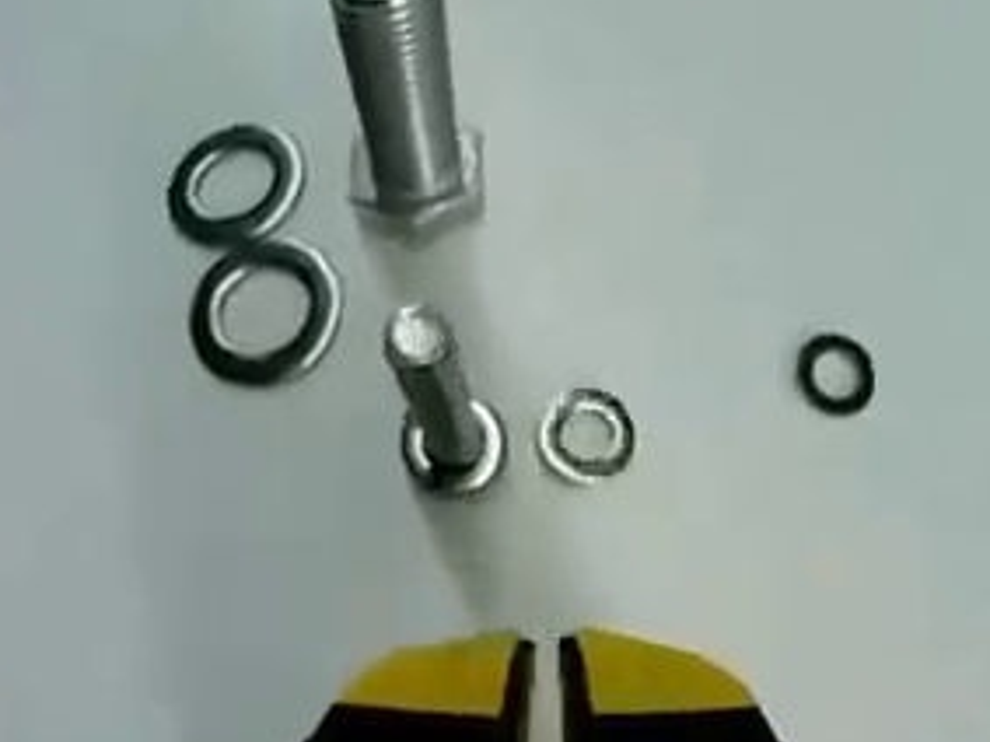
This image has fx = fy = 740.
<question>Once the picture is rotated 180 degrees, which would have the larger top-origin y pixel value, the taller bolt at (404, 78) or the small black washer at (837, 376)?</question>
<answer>the taller bolt</answer>
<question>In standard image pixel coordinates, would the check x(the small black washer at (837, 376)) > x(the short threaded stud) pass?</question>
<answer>yes</answer>
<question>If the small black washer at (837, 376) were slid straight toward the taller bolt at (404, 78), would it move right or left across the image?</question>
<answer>left</answer>
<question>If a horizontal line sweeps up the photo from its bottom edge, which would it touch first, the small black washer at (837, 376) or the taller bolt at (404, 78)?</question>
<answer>the small black washer</answer>
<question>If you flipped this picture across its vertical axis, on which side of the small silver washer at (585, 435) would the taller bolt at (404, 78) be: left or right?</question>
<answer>right</answer>
